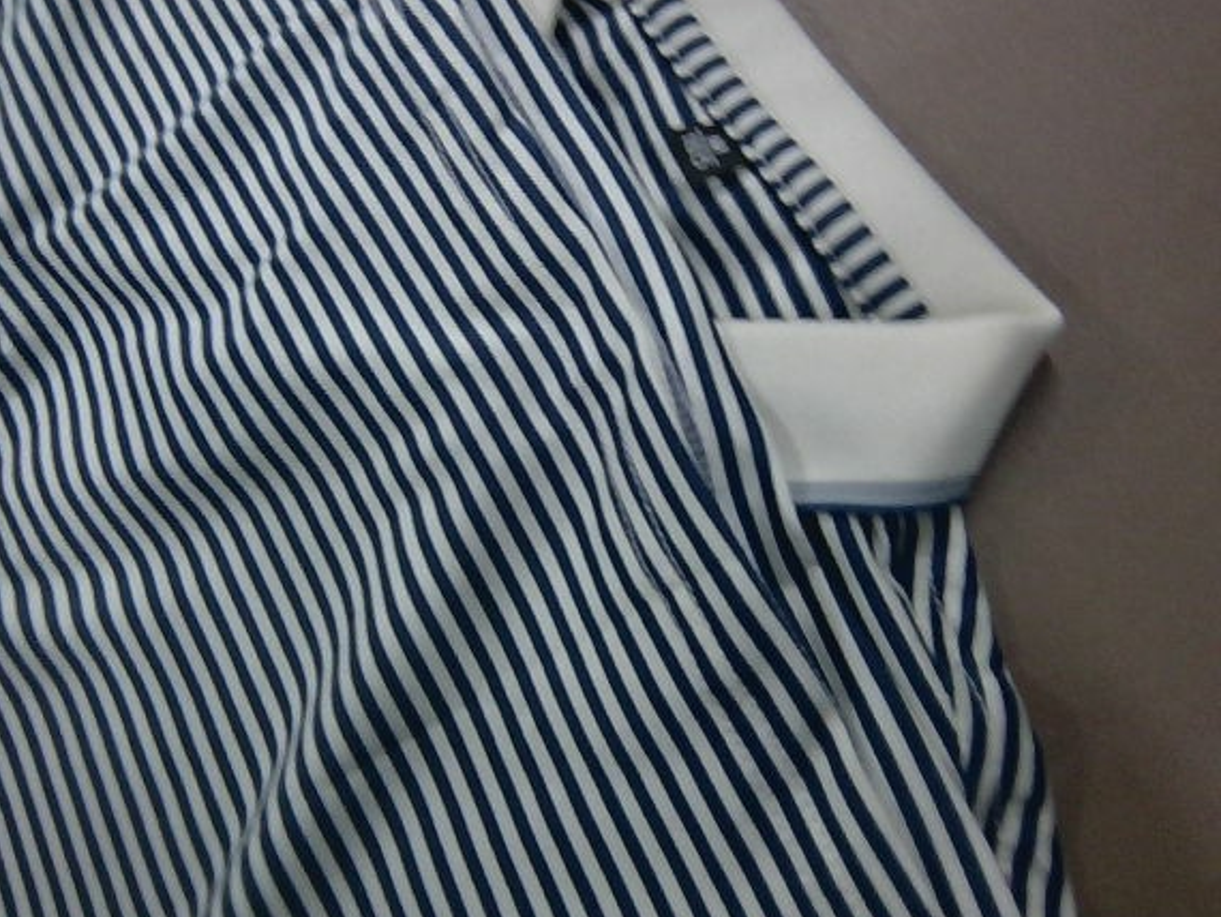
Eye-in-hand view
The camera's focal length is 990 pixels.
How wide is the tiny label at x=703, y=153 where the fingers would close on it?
1.2 cm
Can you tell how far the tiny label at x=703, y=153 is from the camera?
22.2 cm
